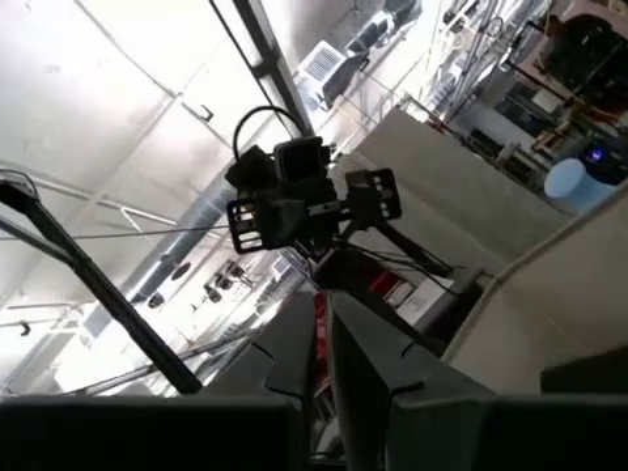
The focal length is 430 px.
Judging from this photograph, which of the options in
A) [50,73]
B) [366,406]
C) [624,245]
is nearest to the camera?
[366,406]

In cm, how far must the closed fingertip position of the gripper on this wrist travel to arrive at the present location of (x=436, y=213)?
251.1

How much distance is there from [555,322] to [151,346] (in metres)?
0.703

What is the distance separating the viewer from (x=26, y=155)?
2.529 meters

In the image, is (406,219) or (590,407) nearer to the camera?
(590,407)

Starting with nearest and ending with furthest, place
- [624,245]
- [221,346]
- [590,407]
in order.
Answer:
1. [590,407]
2. [624,245]
3. [221,346]

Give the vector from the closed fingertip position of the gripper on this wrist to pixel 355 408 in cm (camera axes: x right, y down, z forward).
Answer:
(0.7, 1.4, -2.7)

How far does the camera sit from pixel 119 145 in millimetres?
3121

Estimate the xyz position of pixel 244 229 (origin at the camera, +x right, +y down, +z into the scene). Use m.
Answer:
(-0.071, -0.006, 0.422)

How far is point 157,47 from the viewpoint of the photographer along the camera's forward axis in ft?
9.168

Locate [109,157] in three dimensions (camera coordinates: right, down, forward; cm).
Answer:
(-157.4, -59.8, 311.5)

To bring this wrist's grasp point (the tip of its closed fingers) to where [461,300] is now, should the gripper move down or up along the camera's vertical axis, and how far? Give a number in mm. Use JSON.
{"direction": "down", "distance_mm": 148}

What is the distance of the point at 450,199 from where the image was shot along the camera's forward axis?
8.312 ft

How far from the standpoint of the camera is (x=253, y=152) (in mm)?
515

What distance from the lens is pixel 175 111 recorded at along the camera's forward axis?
3.332 metres

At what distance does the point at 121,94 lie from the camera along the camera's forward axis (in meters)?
2.818

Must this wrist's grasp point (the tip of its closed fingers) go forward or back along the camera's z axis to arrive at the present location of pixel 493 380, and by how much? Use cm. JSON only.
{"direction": "forward", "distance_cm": 31.9}

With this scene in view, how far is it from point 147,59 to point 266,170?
2761 millimetres

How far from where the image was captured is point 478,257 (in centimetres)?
245.5

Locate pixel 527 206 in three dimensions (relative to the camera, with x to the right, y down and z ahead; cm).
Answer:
(121.2, -16.8, 251.5)

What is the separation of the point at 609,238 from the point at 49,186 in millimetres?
3228

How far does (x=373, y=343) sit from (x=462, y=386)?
0.018 meters

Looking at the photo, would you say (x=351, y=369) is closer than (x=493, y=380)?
Yes

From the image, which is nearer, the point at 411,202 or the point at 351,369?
the point at 351,369

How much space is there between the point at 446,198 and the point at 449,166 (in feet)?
0.641

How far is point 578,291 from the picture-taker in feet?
1.478

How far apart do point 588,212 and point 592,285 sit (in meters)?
0.073
